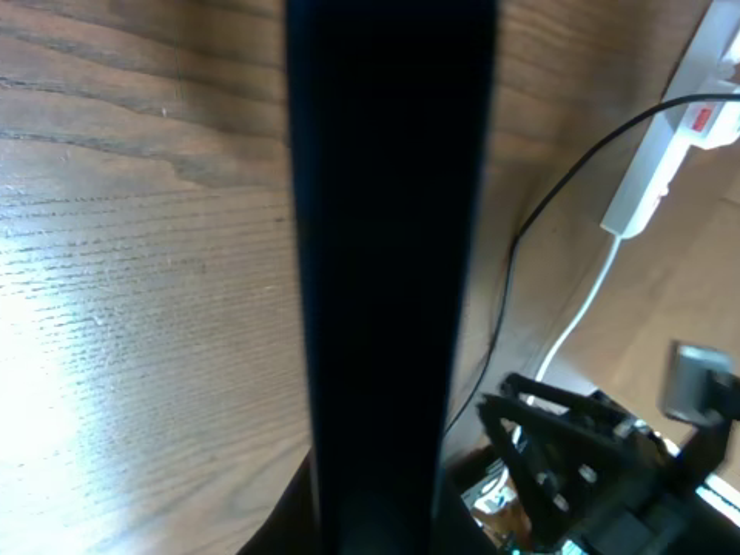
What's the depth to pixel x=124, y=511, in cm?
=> 25.8 cm
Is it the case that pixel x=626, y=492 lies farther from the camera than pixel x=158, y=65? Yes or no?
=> yes
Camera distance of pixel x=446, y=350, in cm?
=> 5.9 cm
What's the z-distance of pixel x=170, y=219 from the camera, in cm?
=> 18.8 cm
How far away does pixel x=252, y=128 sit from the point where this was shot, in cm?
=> 19.1 cm
